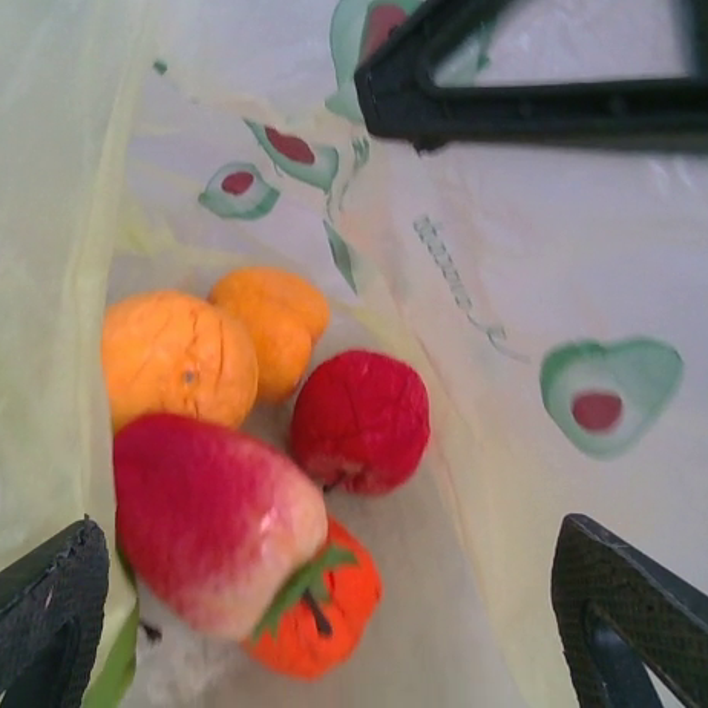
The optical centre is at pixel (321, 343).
Query: Give the 3D coordinates of the bagged fruits relative to the camera origin, in inches, with the axis convention x right, y up, z backward.
Result: (-2.0, -0.2, -8.3)
